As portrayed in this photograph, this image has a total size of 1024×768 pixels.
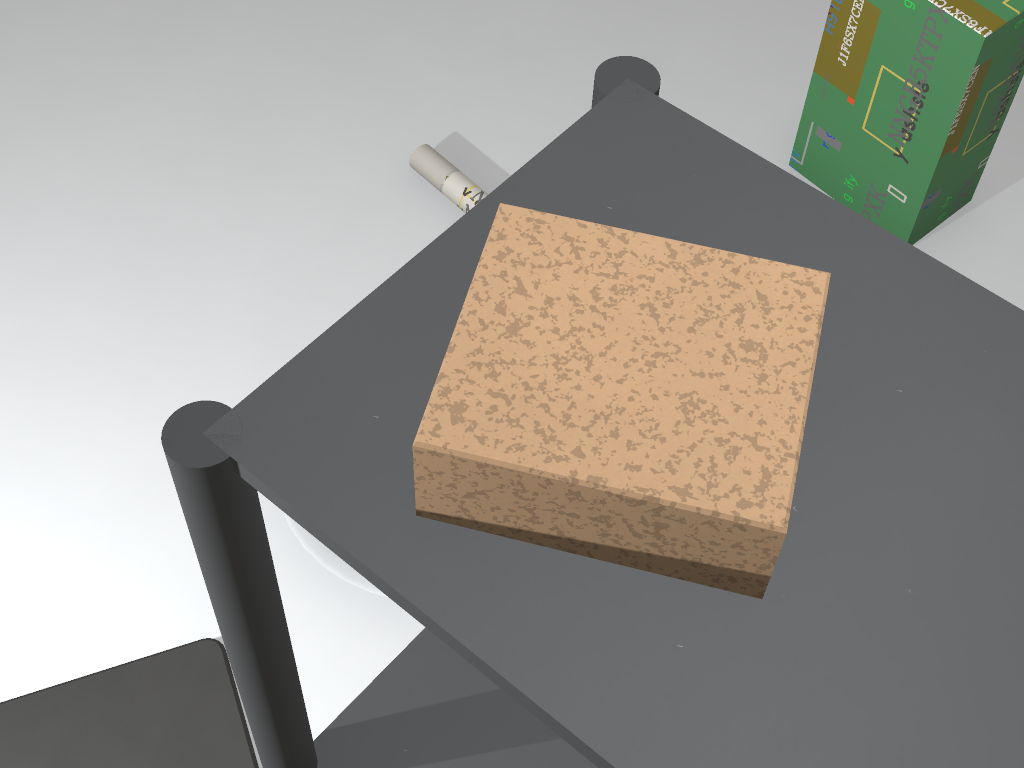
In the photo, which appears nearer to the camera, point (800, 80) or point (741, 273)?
point (741, 273)

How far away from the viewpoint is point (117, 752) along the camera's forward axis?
2.244 ft

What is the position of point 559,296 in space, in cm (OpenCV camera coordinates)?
(1.0, -1.9, 30.7)

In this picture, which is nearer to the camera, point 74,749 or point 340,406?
point 340,406

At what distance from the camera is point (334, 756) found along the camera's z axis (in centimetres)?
48.4

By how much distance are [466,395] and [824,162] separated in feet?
2.189

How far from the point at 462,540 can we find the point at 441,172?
62.2 cm

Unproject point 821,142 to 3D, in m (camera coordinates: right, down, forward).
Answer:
(0.194, -0.152, 0.902)

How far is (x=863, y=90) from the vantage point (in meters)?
0.848

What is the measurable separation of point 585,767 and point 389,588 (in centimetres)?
21.0

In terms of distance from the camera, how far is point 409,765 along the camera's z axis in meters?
0.483

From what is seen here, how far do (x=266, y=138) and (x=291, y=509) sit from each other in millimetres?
667

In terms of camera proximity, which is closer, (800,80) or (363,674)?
(363,674)

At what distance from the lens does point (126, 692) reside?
702mm

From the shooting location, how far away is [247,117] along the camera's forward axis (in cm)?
95.1

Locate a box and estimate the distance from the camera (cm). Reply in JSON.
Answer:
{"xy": [624, 399], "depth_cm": 29.2}

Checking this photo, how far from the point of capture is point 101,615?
73.8cm

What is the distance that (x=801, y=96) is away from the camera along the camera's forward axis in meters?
0.978
